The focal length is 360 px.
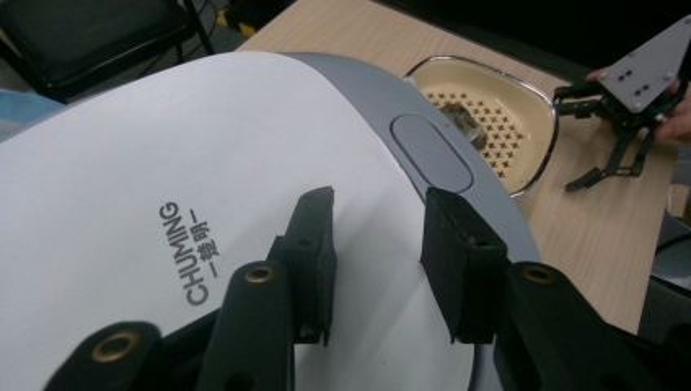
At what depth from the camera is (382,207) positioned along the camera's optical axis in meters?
0.115

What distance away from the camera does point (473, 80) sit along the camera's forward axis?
0.352 meters

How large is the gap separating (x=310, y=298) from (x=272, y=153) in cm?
7.0

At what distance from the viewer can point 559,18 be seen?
544mm

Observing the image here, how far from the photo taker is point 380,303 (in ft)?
0.317

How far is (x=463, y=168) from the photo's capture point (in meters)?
0.140

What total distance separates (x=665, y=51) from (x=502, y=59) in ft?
0.724

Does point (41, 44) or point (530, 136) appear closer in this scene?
point (530, 136)

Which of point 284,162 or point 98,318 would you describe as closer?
point 98,318

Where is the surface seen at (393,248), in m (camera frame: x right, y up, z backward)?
(0.014, -0.016, -0.105)

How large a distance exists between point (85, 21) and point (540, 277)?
1190 millimetres

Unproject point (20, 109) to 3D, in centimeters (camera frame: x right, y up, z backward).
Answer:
(-13.7, 3.6, -14.8)

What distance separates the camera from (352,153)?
0.424 ft

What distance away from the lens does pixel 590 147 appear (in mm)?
452

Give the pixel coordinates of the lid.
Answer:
(163,163)

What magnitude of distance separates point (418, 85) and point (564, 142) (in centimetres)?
24.0

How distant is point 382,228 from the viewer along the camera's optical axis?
0.359ft
